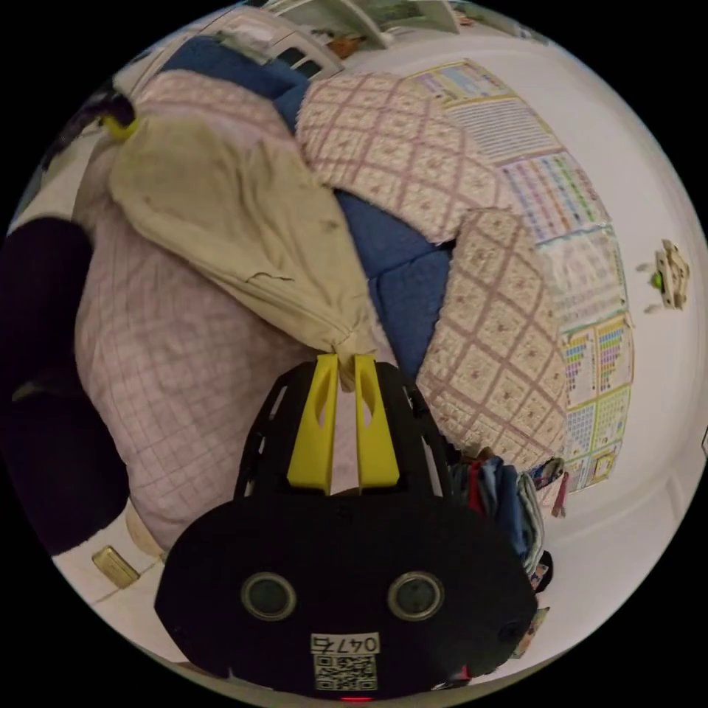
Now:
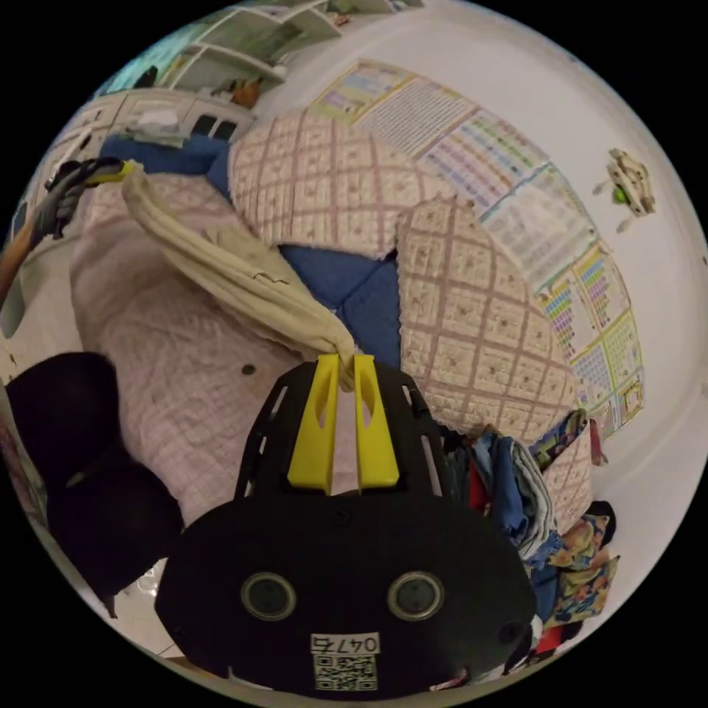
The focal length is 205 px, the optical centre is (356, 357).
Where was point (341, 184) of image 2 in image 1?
[422, 156]
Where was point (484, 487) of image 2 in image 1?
[485, 508]
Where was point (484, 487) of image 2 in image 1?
[484, 508]
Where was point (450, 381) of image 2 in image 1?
[466, 393]
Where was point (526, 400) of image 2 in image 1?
[523, 434]
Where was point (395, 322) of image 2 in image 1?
[434, 314]
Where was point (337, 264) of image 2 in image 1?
[391, 231]
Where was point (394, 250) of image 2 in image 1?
[452, 241]
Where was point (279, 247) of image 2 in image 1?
[334, 189]
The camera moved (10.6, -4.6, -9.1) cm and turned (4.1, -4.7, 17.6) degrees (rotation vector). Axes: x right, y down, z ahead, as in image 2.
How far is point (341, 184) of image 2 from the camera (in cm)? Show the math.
Same point in image 1: (422, 156)
Lens distortion: too large to triangulate
Estimated depth ≈ 60.1 cm
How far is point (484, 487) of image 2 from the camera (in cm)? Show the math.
Same point in image 1: (484, 508)
Lens distortion: too large to triangulate
Estimated depth ≈ 37.1 cm
